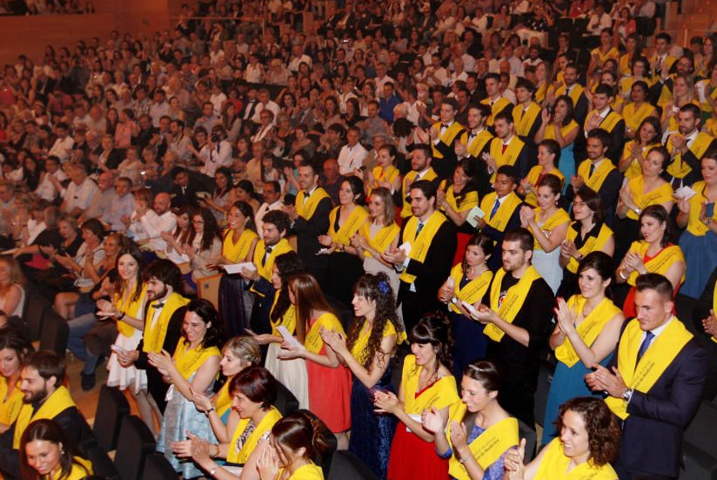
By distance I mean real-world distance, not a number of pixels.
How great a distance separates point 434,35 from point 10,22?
10.9 metres

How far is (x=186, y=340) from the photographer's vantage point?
464 cm

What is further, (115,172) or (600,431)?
(115,172)

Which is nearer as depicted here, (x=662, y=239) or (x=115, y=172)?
(x=662, y=239)

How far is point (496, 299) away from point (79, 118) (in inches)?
403

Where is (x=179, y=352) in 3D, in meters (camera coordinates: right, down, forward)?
(-1.11, 0.70, 4.68)

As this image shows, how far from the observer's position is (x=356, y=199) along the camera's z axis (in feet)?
21.1

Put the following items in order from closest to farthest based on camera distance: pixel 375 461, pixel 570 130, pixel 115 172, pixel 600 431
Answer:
pixel 600 431, pixel 375 461, pixel 570 130, pixel 115 172

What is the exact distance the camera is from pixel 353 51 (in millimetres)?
13498

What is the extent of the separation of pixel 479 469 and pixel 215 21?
15.5 meters

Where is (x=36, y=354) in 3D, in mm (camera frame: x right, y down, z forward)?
(-1869, 665, 4380)

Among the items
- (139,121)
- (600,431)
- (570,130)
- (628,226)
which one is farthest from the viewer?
(139,121)

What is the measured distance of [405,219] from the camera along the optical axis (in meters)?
7.15

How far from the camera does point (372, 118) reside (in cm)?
940

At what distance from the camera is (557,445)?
3310 millimetres

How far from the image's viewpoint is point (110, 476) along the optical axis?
4.16 meters

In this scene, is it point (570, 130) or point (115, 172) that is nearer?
point (570, 130)

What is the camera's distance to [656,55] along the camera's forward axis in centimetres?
960

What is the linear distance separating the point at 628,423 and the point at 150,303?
3.17 metres

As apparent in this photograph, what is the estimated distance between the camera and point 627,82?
9.06m

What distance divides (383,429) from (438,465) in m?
0.50

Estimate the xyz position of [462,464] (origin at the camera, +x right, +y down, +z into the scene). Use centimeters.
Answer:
(48, 103, 344)

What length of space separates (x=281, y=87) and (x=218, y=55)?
9.95 ft
